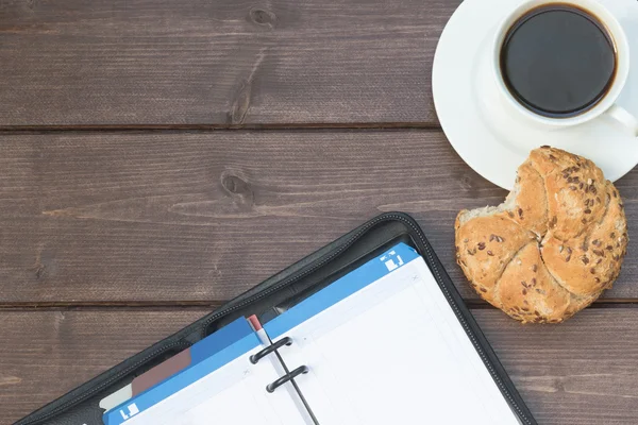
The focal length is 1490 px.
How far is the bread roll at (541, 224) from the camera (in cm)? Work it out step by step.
Edges: (480, 296), (613, 184)
Physical span ~ 10.9 cm
Apparent span = sqrt((613 - 480)**2 + (296 - 184)**2) = 174 px
Depth = focal length * physical span / apparent span = 1490 * 10.9 / 174 = 93.3 cm
